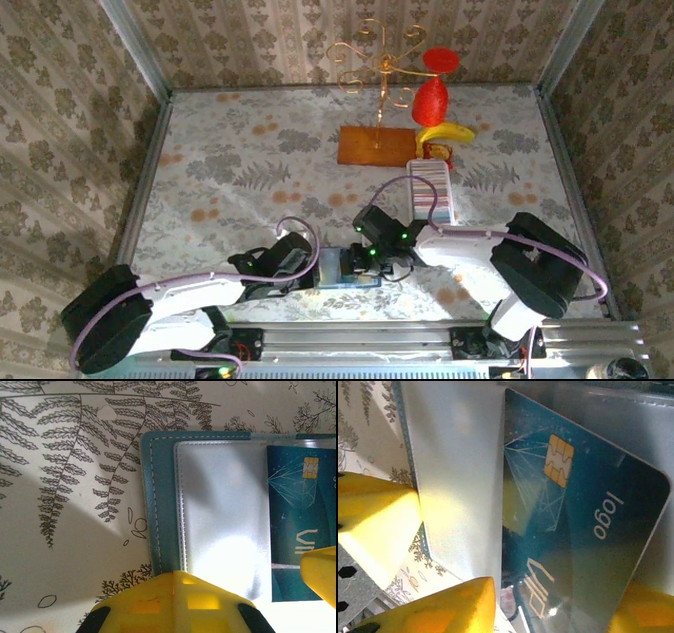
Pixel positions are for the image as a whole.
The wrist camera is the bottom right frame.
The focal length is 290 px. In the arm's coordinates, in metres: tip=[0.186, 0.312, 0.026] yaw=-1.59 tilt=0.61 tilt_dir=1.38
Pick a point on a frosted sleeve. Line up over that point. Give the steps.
Frosted sleeve: pixel (452, 467)
Where the gripper would land: (542, 590)
Offset right in the image ≈ -0.042 m
Offset up in the image ≈ 0.034 m
Image right, in the arm's axes = (cos(yaw), sin(yaw)) = (cos(-1.59), sin(-1.59)) = (-0.019, -1.000)
Image up, in the arm's axes = (-sin(yaw), cos(yaw)) = (1.000, -0.019)
Move = offset right × image right + offset up × image up = -0.042 × (-0.019, -1.000) + 0.034 × (1.000, -0.019) = (0.035, 0.041) m
New position = tip + move = (0.186, 0.312) + (0.035, 0.041) = (0.221, 0.353) m
Length of the move = √(0.035² + 0.041²) = 0.054 m
Lined up before the move (within 0.02 m)? 0.054 ≥ 0.02, so no
